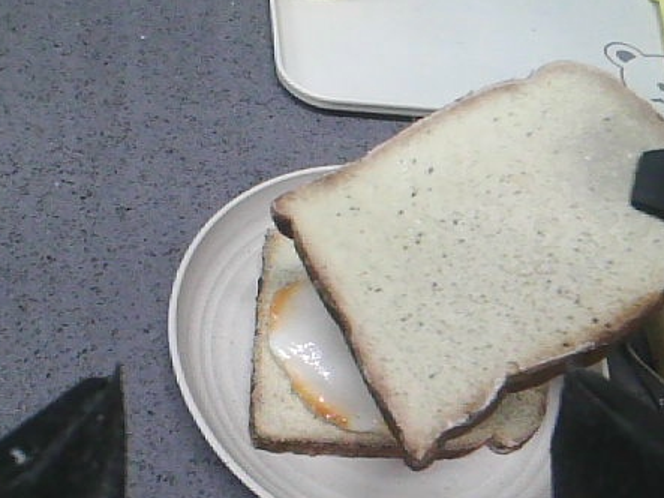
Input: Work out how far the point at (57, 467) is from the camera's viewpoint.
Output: The depth is 8.4 centimeters.
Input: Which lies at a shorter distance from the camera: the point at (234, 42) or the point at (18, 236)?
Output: I'd say the point at (18, 236).
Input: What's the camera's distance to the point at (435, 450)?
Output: Approximately 22.2 centimeters.
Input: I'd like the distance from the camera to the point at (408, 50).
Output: 50.1 centimeters or so.
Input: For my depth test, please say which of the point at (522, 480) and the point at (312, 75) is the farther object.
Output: The point at (312, 75), I'd say.
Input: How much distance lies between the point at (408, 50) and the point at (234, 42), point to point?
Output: About 11.8 centimeters, straight-line.
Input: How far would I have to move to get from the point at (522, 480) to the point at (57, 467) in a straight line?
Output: Estimated: 26.2 centimeters.
